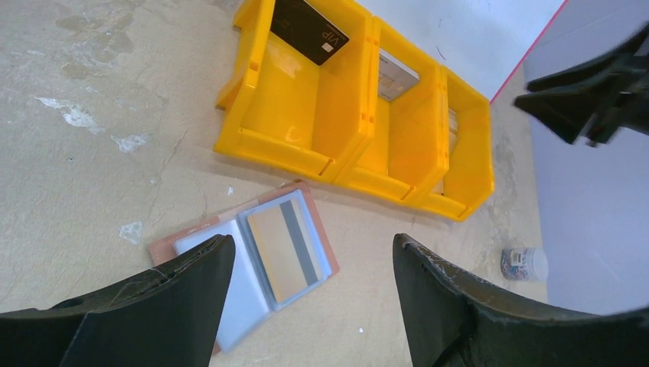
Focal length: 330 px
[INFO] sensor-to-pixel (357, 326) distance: 36.2cm
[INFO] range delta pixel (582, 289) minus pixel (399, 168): 23.1cm
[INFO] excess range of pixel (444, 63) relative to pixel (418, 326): 36.1cm
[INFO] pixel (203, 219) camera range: 28.1cm
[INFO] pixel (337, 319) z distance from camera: 34.7cm
